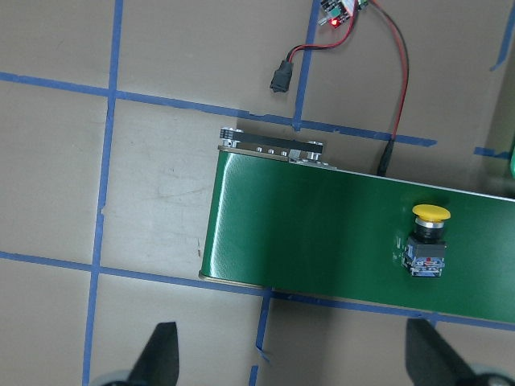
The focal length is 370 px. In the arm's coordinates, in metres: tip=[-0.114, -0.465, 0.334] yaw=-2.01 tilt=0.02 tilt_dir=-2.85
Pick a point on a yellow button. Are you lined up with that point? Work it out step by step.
Yellow button: at (431, 213)
Spot straight below the gripper: (269, 214)
Error right in the image: about 0.181 m
Error up in the image: about -0.001 m
Image right, in the arm's axes = (cos(yaw), sin(yaw)) = (cos(-2.01), sin(-2.01)) = (-0.425, -0.905)
Image up, in the arm's axes = (-sin(yaw), cos(yaw)) = (0.905, -0.425)
Move = error right * image right + error up * image up = 0.181 * (-0.425, -0.905) + (-0.001) * (0.905, -0.425) = (-0.078, -0.163) m
Target = tip + move = (-0.114, -0.465) + (-0.078, -0.163) = (-0.192, -0.628) m
Length of the move = sqrt((-0.078)^2 + (-0.163)^2) = 0.181 m
Lined up (within 0.02 m)? 0.181 >= 0.02, so no
